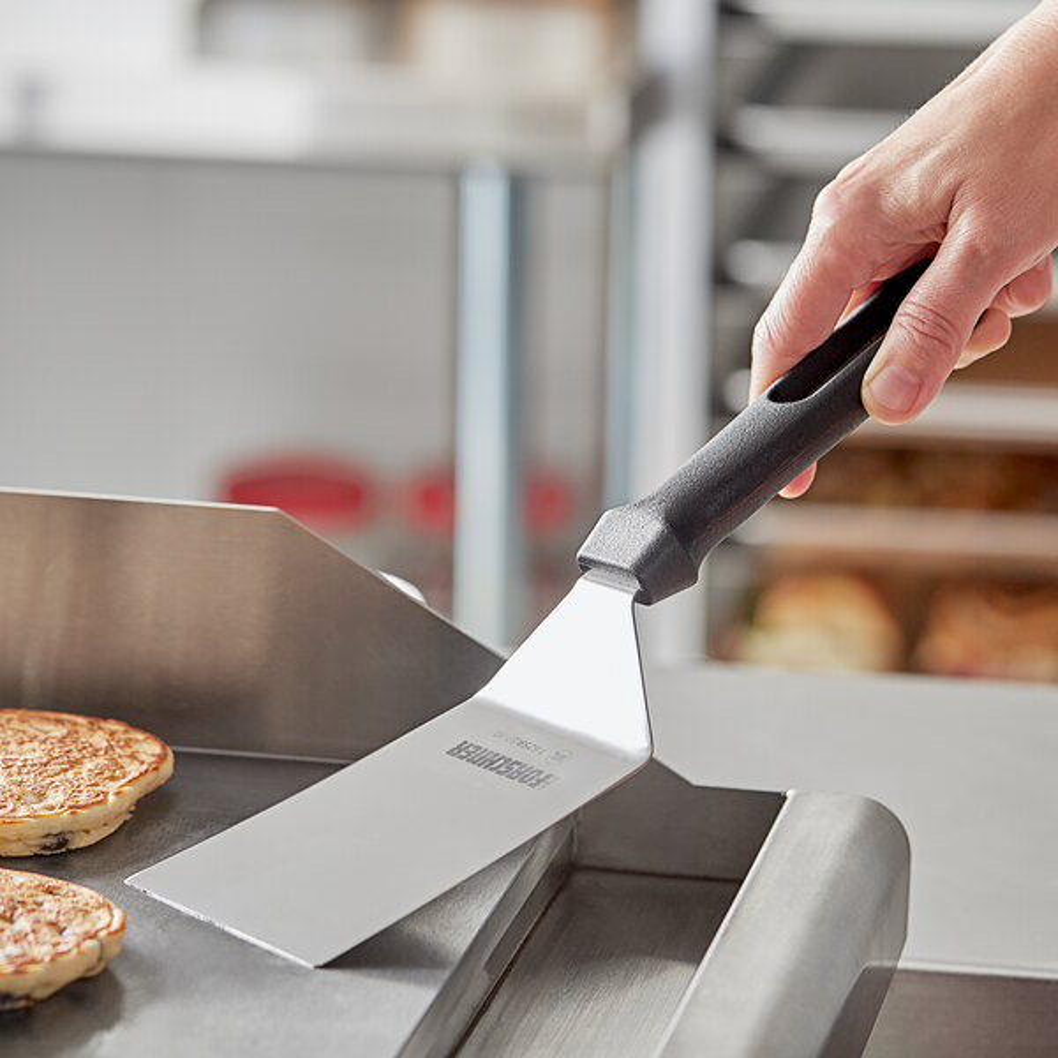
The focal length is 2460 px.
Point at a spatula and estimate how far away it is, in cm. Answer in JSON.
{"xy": [524, 709], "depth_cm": 81.9}
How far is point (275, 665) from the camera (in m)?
0.907
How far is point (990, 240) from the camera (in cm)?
94.0
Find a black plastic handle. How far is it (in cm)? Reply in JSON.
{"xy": [746, 459], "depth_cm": 84.5}
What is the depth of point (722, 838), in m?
0.852
